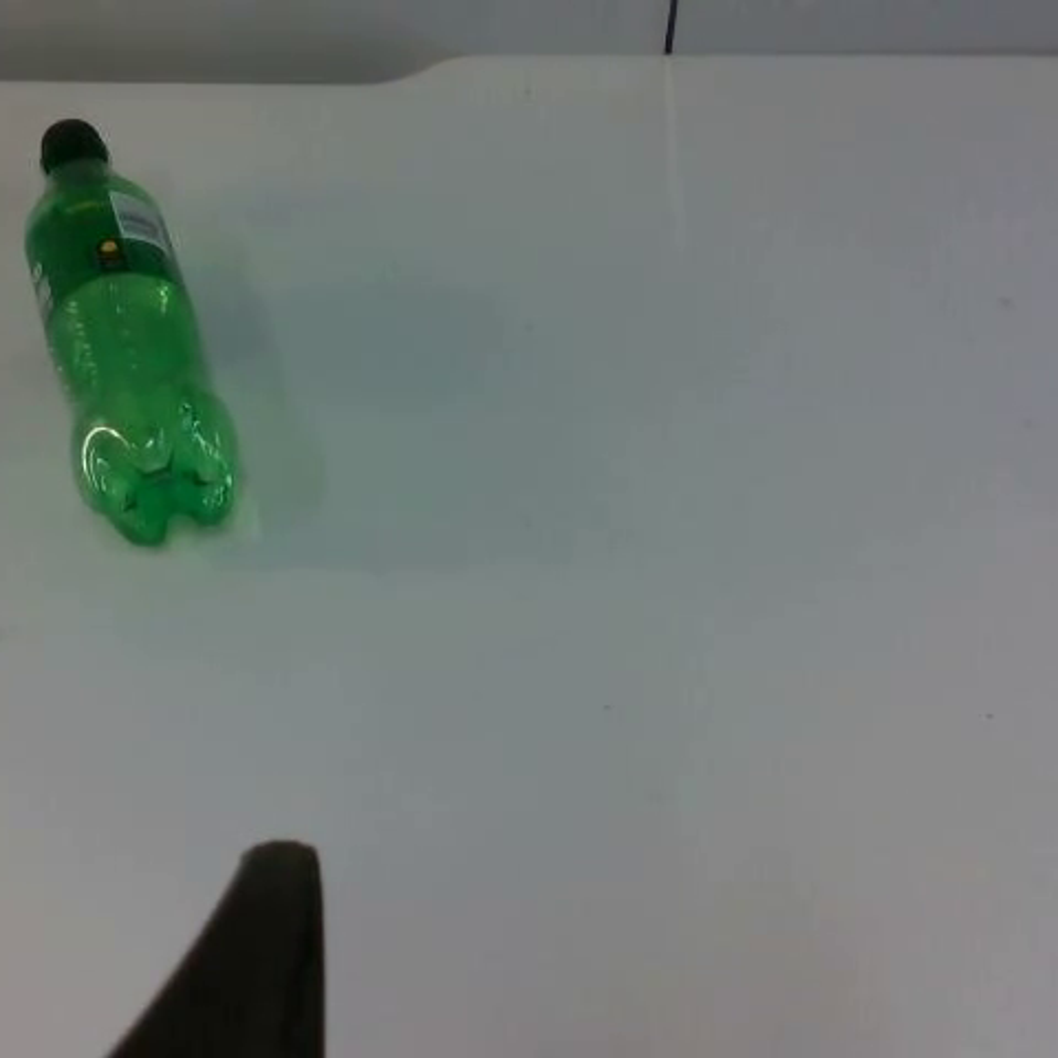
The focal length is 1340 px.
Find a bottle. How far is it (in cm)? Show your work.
Location: (153, 435)
Opposite edges: (51, 351), (189, 306)
Size in the image = sqrt((189 - 51)**2 + (351 - 306)**2) = 145 px
Physical size ~ 5.6 cm
Depth = focal length * physical size / size in the image = 1340 * 5.6 / 145 = 51.8 cm
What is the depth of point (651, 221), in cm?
63.3
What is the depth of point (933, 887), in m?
0.415
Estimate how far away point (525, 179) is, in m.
0.657
